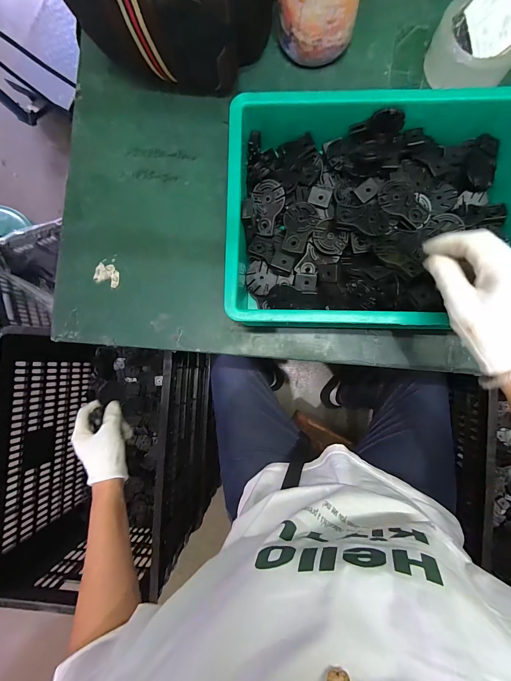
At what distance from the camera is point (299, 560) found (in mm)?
246

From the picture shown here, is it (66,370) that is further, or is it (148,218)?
(66,370)

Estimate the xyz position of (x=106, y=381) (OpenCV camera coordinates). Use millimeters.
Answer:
(-405, 117, 832)

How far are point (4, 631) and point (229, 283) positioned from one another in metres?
2.287

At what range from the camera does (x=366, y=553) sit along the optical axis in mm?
246

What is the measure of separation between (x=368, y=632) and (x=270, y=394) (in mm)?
456

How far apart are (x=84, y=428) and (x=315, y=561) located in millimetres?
354

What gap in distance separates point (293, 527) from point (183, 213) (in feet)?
1.419

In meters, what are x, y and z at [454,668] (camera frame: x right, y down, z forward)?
(0.121, 0.199, 0.165)

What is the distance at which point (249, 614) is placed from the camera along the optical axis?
210mm

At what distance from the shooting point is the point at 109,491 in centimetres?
39.7

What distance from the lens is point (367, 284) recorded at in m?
0.348

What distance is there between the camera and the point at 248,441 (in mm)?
578

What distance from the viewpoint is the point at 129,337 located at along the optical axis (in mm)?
439

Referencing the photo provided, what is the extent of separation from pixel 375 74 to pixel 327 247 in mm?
288

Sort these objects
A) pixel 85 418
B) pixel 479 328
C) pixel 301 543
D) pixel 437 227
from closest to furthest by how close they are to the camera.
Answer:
pixel 479 328, pixel 301 543, pixel 437 227, pixel 85 418

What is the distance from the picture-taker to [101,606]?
0.345 metres

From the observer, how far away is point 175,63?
399 mm

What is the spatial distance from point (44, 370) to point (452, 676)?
84.0 centimetres

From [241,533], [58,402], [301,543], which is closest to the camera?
[301,543]

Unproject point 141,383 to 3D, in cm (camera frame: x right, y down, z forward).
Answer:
(-31.7, 12.5, 84.9)

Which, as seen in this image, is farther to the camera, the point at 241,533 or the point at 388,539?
the point at 241,533
